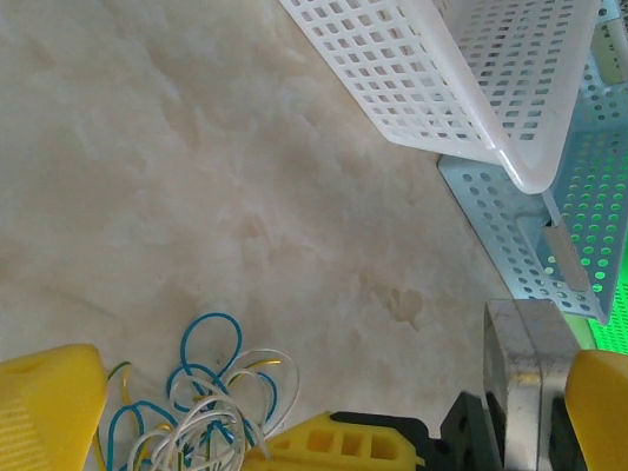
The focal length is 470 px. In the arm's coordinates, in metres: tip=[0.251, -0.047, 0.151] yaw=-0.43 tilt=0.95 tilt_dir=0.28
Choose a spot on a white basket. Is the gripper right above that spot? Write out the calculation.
White basket: at (440, 59)
Going straight down, the gripper lands at: (88, 306)
Error right in the image ≈ 0.094 m
Error up in the image ≈ 0.104 m
Image right, in the arm's axes = (cos(yaw), sin(yaw)) = (cos(-0.43), sin(-0.43)) = (0.909, -0.417)
Image up, in the arm's axes = (-sin(yaw), cos(yaw)) = (0.417, 0.909)
Move = error right × image right + error up × image up = 0.094 × (0.909, -0.417) + 0.104 × (0.417, 0.909) = (0.129, 0.055) m
New position = tip + move = (0.251, -0.047) + (0.129, 0.055) = (0.380, 0.008) m
Distance to move = √(0.129² + 0.055²) = 0.140 m
Lined up (within 0.02 m)? 0.140 ≥ 0.02, so no
